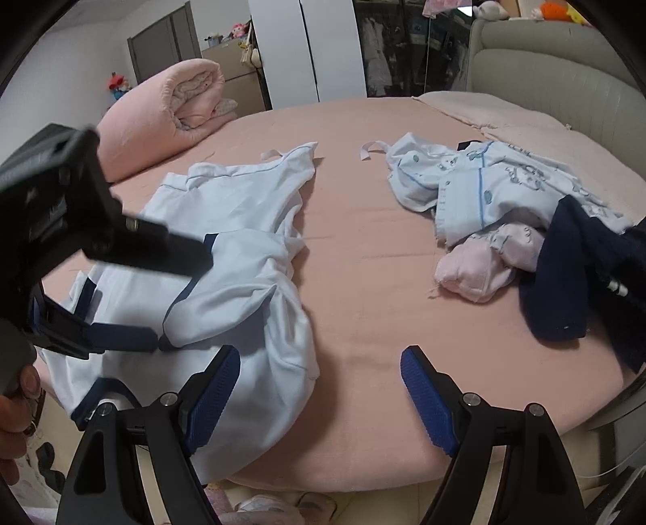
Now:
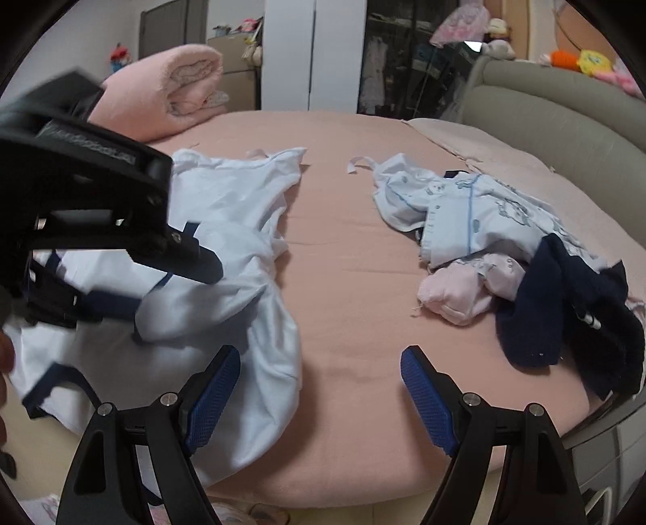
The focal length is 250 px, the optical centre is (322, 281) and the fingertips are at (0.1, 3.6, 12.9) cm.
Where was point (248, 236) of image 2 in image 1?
[263, 239]
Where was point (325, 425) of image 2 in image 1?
[345, 412]
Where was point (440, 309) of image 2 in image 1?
[458, 288]
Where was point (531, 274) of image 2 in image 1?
[549, 242]
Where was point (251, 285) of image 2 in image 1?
[264, 286]
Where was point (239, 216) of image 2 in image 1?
[255, 221]
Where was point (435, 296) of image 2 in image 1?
[449, 275]
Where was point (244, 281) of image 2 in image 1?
[258, 282]
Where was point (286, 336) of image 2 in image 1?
[297, 330]
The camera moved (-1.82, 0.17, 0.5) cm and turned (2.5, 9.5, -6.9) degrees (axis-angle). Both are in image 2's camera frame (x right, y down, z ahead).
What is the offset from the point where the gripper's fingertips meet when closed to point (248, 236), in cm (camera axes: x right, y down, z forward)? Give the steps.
Match in image 1: (263, 239)
Lens distortion: small
Corrected for the turn = (263, 239) rotated by (-2.5, -9.5, 6.9) degrees = (223, 239)
Disparity in x = 223 - 248 = -25 px
Pixels from centre = 223 - 322 = -99 px
Depth = (focal length * move right - pixels from centre * move ahead) / disparity = (250 * (-1.82) - (-99) * 0.5) / (-25) = (-455 - (-49.5)) / (-25) = -405.5 / (-25) = 16.2 cm
Right of the camera: about -5.0 cm
Down from the camera: about -3.0 cm
From the fingertips = (right, down, depth) - fingertips = (-5.0, -3.0, 16.2) - (0.1, 3.6, 12.9) = (-5.1, -6.6, 3.3) cm
Would the fingertips close on that exact spot? no
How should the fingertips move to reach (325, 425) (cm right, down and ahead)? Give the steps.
Match in image 1: (345, 412)
Lens distortion: significant, but it mostly cancels in the depth
Corrected for the turn = (345, 412) rotated by (-2.5, -9.5, 6.9) degrees = (287, 426)
Disparity in x = 287 - 325 = -38 px
Pixels from centre = 287 - 322 = -35 px
Depth = (focal length * move right - pixels from centre * move ahead) / disparity = (250 * (-1.82) - (-35) * 0.5) / (-38) = (-455 - (-17.5)) / (-38) = -437.5 / (-38) = 11.5 cm
Right of the camera: about 0.2 cm
Down from the camera: about 7.5 cm
From the fingertips = (right, down, depth) - fingertips = (0.2, 7.5, 11.5) - (0.1, 3.6, 12.9) = (0.1, 3.9, -1.4) cm
Would the fingertips close on that exact spot? no
